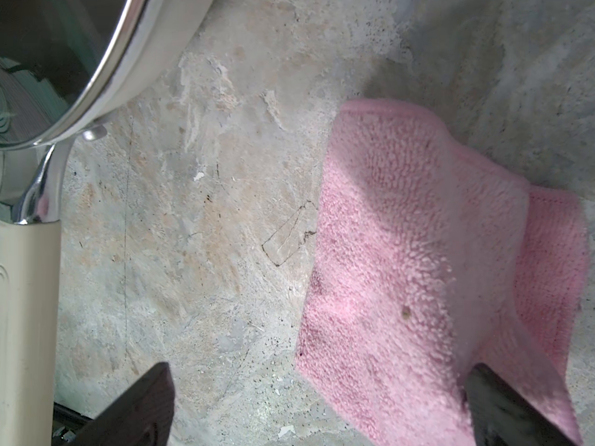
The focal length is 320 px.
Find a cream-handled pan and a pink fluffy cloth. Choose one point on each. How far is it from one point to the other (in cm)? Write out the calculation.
Cream-handled pan: at (21, 26), depth ~ 12.9 cm
Pink fluffy cloth: at (411, 188), depth ~ 10.9 cm
Difference in the image plane ~ 16.6 cm
Depth difference = 12.9 - 10.9 = 2.0 cm
Straight-line distance = sqrt(difference in the image plane**2 + depth difference**2) = sqrt(16.6**2 + 2.0**2) = 16.7 cm
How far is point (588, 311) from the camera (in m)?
0.151
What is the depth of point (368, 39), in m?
0.162
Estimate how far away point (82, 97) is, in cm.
12.2
